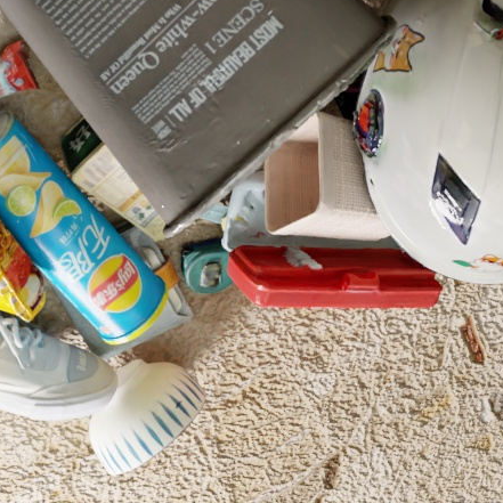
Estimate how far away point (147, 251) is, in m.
0.931
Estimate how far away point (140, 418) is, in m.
0.953
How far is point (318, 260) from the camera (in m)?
0.895
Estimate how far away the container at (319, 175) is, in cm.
89.1
